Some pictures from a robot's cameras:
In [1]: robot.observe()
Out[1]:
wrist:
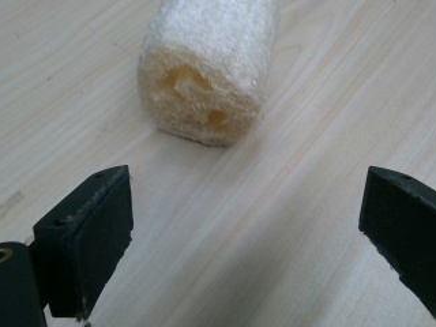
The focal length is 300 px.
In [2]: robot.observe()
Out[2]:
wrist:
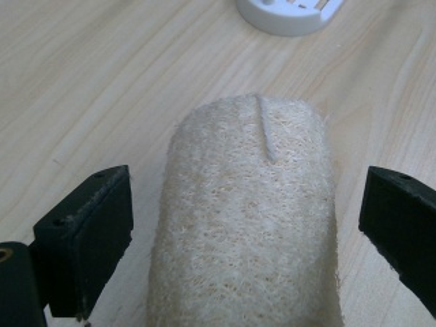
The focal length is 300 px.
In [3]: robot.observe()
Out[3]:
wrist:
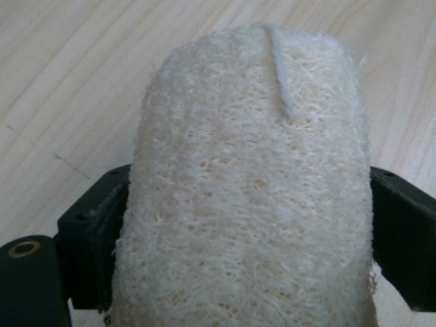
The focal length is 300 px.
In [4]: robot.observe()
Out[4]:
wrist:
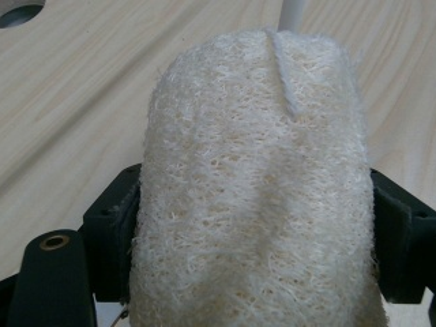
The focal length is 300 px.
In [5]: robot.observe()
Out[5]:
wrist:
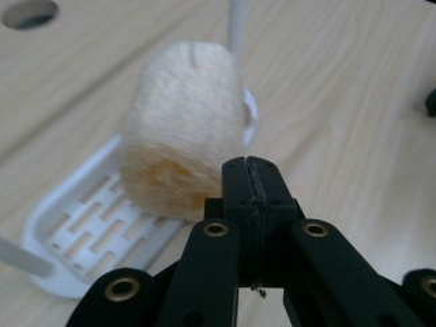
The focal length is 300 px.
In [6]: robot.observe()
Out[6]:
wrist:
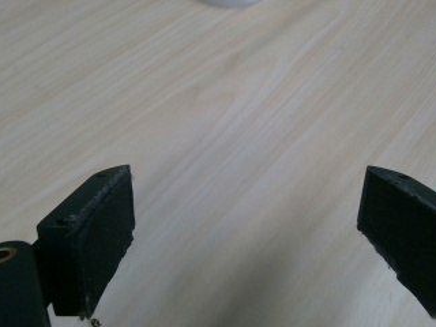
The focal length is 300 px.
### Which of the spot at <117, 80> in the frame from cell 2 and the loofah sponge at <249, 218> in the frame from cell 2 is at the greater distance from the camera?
spot at <117, 80> in the frame from cell 2

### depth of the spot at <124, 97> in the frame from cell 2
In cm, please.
17.3

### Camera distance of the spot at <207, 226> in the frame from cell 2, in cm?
8.4

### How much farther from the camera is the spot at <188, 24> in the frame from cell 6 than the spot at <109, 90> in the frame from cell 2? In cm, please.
4.4

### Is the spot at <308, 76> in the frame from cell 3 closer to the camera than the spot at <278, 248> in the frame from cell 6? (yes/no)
Yes

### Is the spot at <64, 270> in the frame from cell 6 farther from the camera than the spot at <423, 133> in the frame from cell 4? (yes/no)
No

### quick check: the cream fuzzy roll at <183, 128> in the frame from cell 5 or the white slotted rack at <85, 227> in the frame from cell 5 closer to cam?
cream fuzzy roll

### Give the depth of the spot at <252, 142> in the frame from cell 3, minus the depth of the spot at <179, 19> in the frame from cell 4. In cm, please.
-15.4

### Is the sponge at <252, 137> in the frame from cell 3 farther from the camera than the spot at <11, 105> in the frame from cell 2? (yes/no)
No

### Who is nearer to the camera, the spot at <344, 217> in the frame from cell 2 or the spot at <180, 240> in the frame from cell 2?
spot at <180, 240> in the frame from cell 2

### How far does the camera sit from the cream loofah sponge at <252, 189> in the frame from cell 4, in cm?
6.2

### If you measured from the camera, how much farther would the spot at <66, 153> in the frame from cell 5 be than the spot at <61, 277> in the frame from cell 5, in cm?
5.7

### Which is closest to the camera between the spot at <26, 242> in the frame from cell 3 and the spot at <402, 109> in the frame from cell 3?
spot at <26, 242> in the frame from cell 3

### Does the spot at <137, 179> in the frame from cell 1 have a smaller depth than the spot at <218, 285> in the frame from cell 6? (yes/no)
No

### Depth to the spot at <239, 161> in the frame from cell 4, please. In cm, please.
6.4

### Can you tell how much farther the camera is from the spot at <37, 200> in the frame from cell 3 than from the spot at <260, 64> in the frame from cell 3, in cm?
5.2

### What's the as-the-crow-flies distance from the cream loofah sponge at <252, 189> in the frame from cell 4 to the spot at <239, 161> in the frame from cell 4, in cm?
0.7

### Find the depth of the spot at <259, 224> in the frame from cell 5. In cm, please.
7.8

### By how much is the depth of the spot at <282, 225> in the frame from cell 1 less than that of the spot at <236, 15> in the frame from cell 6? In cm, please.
7.6

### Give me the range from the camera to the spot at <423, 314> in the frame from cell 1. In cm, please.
12.8

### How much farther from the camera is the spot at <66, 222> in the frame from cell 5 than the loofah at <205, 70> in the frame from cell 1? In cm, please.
5.4

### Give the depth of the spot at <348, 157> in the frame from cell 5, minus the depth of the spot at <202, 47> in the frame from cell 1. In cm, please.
9.0

